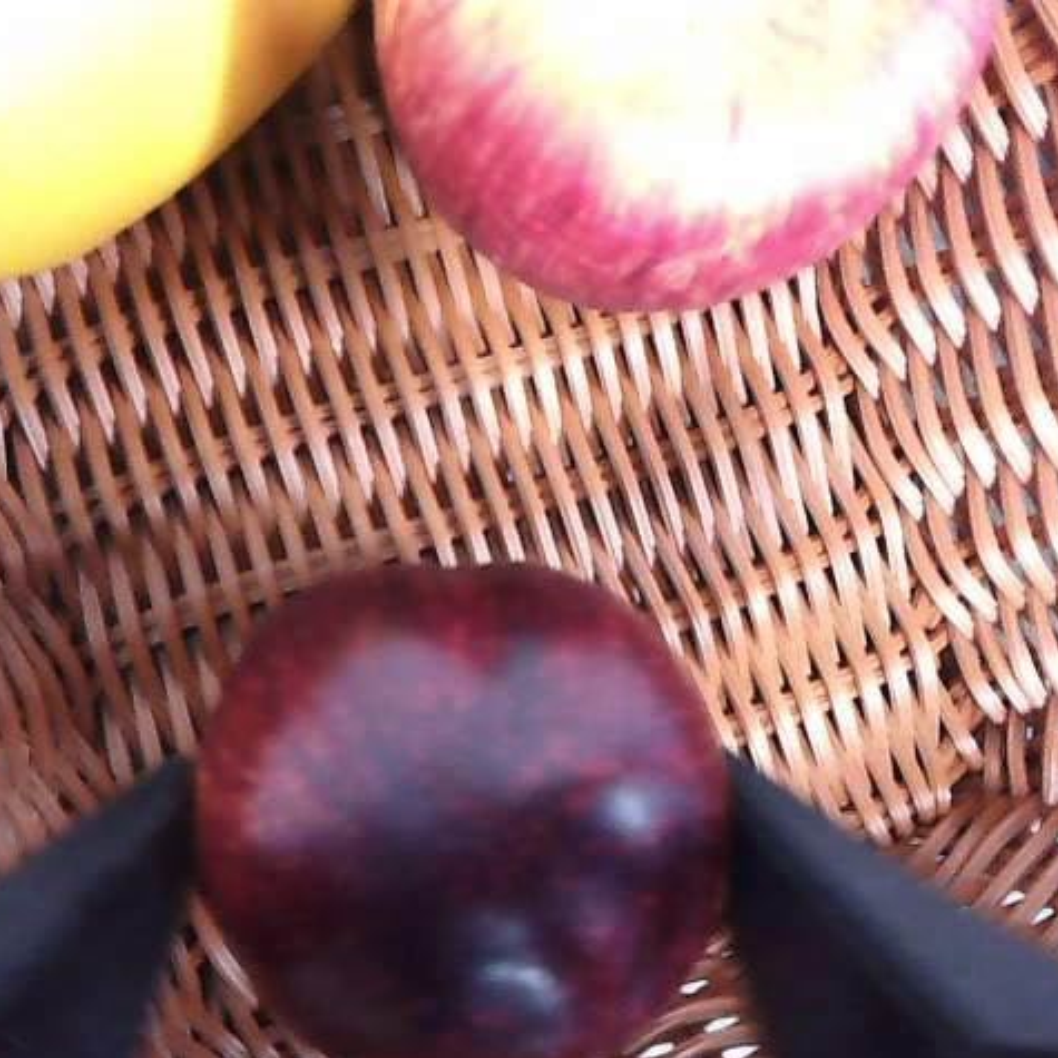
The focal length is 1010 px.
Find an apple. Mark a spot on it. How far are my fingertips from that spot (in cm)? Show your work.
Where the fingertips would meet: at (461, 778), depth ≈ 12.3 cm
Apple: at (464, 823), depth ≈ 9.7 cm
Forward = object depth − fingertip depth = 9.7 − 12.3 = -2.6 cm
Right of the fingertips ≈ 0.0 cm
Down from the fingertips ≈ -0.2 cm
Total distance = √(forward² + right² + down²) = √((-2.6)² + 0.0² + (-0.2)²) = 2.6 cm
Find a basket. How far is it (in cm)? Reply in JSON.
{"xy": [23, 502], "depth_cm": 15.2}
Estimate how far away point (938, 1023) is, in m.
0.072
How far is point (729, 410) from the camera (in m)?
0.166
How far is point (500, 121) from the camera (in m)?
0.107
